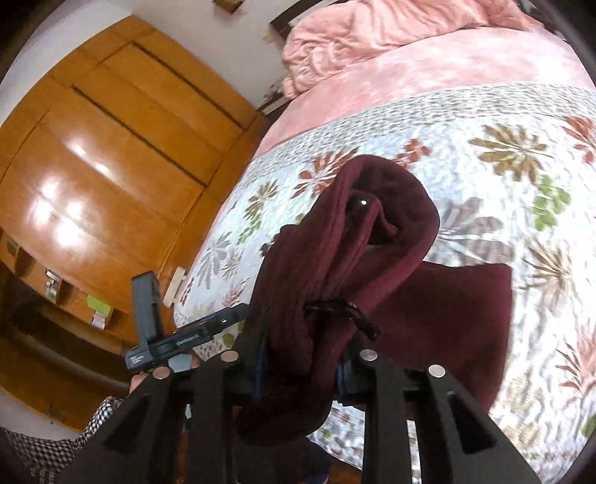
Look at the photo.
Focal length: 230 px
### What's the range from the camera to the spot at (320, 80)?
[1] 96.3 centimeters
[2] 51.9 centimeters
[1] 96.3 centimeters

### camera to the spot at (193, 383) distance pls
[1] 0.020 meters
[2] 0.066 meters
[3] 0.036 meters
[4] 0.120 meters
[2] 0.066 meters

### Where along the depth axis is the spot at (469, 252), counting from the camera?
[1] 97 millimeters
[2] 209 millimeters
[2] 209 millimeters

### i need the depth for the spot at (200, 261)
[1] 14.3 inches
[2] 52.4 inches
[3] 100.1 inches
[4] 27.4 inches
[4] 27.4 inches

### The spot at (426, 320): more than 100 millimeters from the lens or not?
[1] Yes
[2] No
[1] Yes

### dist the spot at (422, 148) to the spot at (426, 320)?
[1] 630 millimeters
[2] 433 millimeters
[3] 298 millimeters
[3] 298 millimeters

